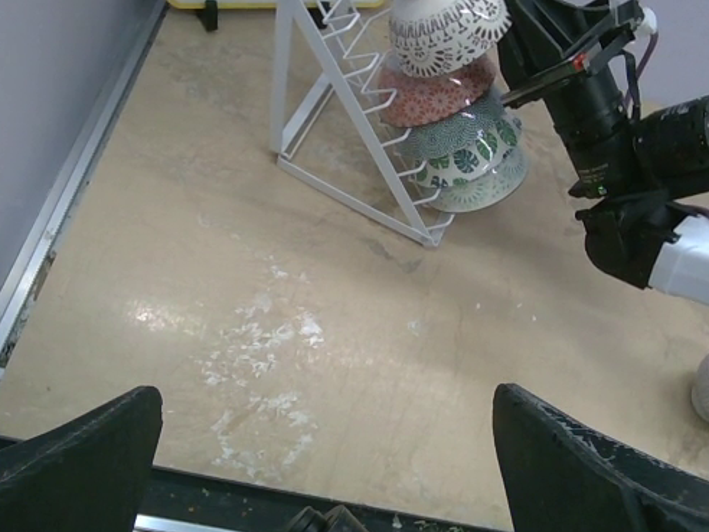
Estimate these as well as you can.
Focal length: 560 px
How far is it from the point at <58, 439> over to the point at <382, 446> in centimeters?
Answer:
approx. 42.4 cm
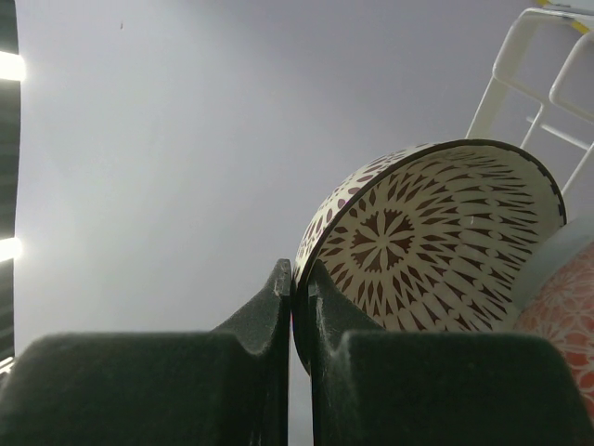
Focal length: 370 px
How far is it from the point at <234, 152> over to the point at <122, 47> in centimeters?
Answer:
approx. 23.4 cm
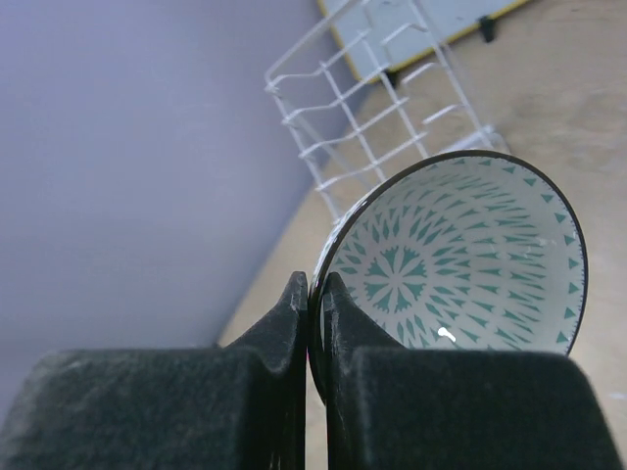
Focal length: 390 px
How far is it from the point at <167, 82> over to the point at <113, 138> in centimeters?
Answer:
approx. 10.1 cm
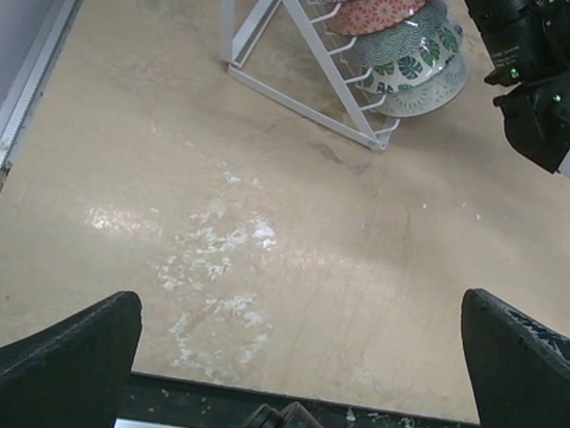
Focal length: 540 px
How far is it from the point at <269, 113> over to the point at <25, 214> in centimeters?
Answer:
approx. 25.9 cm
